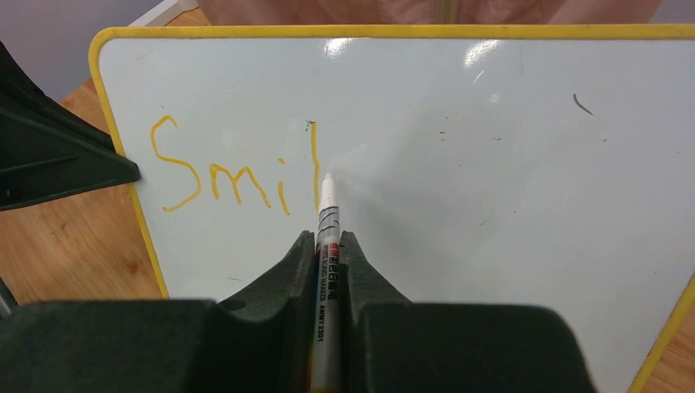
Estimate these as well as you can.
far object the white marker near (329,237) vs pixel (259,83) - Pixel (259,83).
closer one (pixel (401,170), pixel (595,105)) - Pixel (595,105).
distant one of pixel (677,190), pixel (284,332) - Pixel (677,190).
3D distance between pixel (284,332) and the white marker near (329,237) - 6.9 centimeters.
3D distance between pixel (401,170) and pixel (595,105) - 9.3 centimeters.
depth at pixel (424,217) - 20.1 centimeters.
